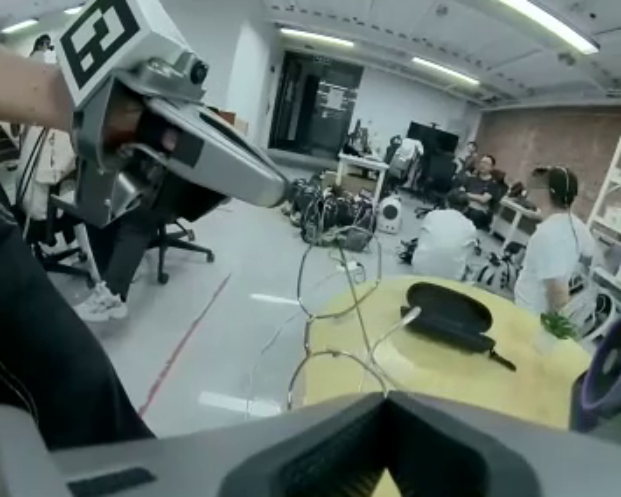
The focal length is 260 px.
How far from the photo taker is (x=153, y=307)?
4.610ft

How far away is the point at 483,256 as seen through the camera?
9.470 feet

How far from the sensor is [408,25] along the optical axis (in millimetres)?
3049

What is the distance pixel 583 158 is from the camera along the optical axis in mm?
2131

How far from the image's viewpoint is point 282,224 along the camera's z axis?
2.76 m

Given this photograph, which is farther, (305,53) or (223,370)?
(305,53)

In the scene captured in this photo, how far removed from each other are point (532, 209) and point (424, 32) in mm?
3112

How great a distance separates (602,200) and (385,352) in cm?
277.7

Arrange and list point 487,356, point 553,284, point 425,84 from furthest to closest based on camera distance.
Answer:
point 425,84, point 553,284, point 487,356

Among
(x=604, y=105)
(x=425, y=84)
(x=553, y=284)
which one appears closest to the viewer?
(x=553, y=284)

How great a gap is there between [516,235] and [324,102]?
4438mm

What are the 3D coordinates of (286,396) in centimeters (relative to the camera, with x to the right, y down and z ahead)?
(-12.4, 60.2, 102.1)

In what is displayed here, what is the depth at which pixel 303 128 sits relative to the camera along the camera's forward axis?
17.790 ft

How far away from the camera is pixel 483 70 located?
3.42 m

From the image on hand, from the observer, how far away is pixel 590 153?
201.4 centimetres

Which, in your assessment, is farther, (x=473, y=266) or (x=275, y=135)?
(x=275, y=135)

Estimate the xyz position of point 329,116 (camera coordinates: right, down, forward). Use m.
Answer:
(0.300, -2.716, 5.182)

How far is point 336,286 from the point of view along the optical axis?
1.86 metres

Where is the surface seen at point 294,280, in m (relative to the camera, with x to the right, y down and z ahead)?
(-0.112, 0.222, 1.847)

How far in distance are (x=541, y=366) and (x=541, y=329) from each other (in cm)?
7.4

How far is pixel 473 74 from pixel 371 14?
199.4cm

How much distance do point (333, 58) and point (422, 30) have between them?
215.6 centimetres

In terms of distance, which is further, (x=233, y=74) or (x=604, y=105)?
(x=233, y=74)
